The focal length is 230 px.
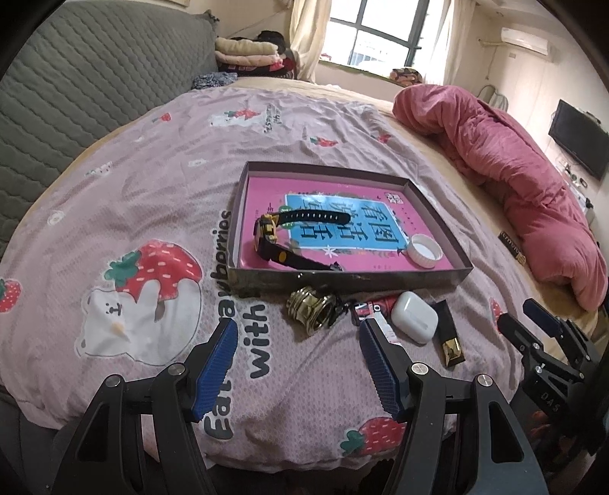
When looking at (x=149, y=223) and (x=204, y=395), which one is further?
(x=149, y=223)

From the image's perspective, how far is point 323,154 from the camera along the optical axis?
1.549 feet

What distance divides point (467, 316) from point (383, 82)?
3.12 m

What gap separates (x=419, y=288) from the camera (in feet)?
0.86

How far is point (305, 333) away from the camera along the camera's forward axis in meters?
0.21

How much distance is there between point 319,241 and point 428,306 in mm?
149

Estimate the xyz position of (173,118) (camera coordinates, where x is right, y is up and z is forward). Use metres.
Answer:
(-0.364, 0.409, 0.511)

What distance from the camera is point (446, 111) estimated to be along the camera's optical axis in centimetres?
63.9

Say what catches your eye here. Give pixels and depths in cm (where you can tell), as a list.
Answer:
- white cap [424,249]: 29.5 cm
- rolled pink quilt [514,182]
- white earbud case [413,316]: 21.9 cm
- shallow grey box [426,213]: 35.0 cm
- brass fitting [310,310]: 19.7 cm

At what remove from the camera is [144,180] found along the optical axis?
0.31 meters

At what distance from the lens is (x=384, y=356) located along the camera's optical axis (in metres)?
0.08

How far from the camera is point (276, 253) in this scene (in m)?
0.23

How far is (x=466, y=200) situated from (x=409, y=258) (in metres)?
0.42

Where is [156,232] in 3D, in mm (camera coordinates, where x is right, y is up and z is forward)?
(-184, 36, 257)

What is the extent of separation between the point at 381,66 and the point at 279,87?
8.780ft

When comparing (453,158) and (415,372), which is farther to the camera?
(453,158)

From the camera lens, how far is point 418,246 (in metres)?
0.30

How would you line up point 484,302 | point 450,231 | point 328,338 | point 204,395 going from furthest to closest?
point 450,231, point 484,302, point 328,338, point 204,395
